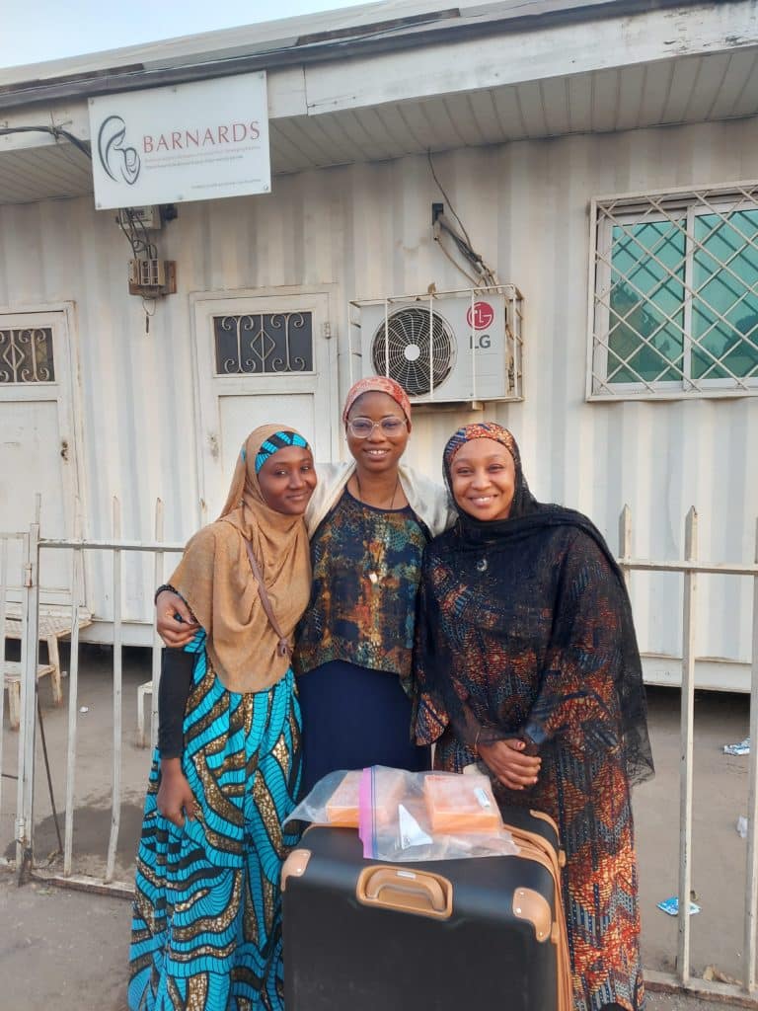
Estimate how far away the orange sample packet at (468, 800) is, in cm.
136.2
